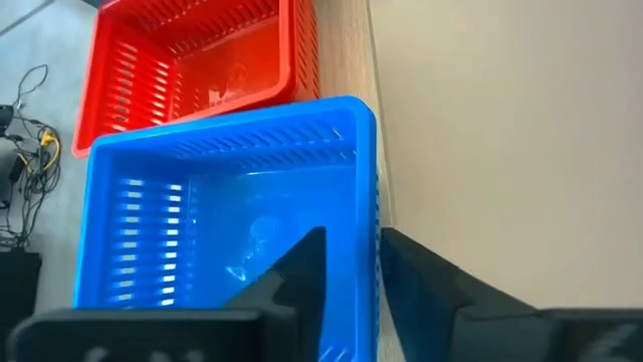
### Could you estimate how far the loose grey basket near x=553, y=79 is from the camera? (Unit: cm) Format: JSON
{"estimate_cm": null}

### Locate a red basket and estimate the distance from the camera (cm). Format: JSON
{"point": [191, 50], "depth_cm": 25.6}

